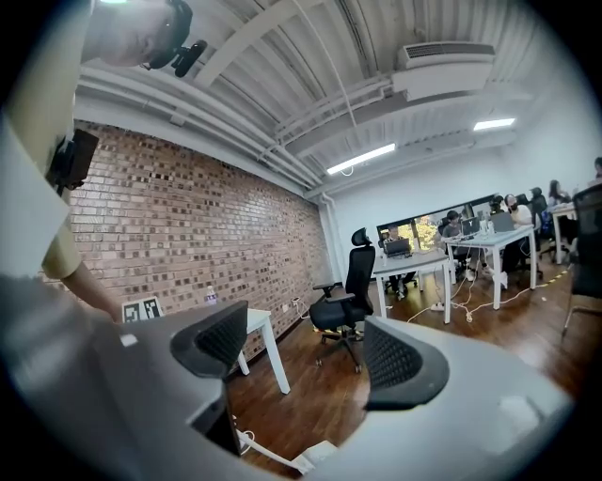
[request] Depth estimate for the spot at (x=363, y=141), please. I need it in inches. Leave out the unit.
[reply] 93.7
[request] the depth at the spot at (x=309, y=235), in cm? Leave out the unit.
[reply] 309.2
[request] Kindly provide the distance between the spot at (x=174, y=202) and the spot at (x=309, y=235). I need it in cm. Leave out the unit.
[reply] 249.2
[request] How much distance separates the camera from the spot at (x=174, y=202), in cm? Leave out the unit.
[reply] 96.3
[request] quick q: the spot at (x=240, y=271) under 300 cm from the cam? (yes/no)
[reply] Yes
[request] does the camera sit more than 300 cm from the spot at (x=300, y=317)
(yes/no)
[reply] No
